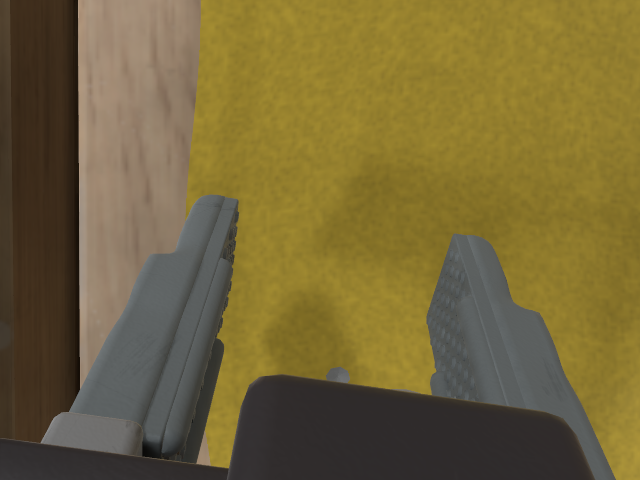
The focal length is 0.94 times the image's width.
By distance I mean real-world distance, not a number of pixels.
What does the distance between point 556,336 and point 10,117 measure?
9.48 inches

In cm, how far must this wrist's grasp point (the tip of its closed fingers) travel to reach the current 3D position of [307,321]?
4.1

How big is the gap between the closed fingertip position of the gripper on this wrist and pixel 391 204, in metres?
0.041

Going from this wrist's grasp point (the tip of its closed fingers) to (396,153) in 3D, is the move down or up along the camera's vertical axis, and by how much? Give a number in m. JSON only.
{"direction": "up", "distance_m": 0.033}

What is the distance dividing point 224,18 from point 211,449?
135 mm

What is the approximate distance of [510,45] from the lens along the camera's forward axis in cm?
19.0

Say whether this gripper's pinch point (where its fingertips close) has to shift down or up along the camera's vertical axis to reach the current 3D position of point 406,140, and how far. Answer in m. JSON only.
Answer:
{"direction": "up", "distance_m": 0.037}

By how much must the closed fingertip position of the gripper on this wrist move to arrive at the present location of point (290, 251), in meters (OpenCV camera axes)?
(-0.014, -0.002, 0.033)

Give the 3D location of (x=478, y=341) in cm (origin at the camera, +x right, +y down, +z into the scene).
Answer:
(3.1, 2.0, 11.7)

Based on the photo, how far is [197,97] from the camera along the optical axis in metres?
0.185

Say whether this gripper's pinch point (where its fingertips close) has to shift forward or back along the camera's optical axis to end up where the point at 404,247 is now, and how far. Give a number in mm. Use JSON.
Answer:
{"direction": "forward", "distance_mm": 34}

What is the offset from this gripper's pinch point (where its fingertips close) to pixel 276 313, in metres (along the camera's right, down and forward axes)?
(-0.018, 0.018, 0.034)

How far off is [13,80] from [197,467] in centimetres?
25.2

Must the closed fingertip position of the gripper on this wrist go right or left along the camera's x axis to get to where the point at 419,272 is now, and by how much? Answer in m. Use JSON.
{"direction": "right", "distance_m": 0.027}

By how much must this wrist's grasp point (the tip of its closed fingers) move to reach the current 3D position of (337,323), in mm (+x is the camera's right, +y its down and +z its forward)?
(1, 21, 35)

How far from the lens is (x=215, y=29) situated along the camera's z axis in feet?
0.604

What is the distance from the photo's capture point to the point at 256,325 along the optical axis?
19.2 centimetres

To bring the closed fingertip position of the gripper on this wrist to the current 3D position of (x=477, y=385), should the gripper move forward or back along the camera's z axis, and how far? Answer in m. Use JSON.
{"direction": "back", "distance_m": 0.048}

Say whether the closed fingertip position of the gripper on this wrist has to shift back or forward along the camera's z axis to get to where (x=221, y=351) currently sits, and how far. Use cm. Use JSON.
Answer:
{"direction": "back", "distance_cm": 2.2}

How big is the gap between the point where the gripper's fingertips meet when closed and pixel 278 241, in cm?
3.7
